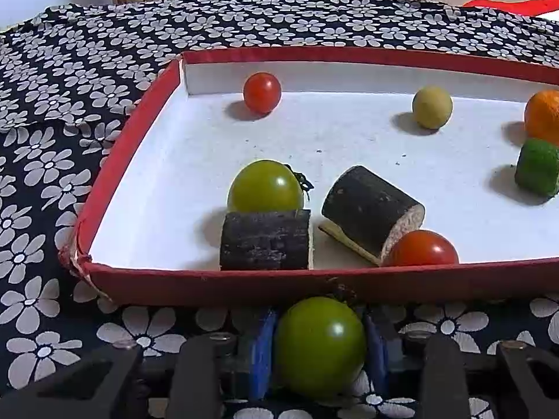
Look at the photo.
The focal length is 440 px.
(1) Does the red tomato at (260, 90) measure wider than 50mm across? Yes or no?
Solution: no
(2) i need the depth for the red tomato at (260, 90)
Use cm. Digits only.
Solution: 27.4
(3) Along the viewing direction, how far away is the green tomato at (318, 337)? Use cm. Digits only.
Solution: 12.9
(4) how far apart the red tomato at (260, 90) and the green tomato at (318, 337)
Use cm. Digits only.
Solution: 19.0
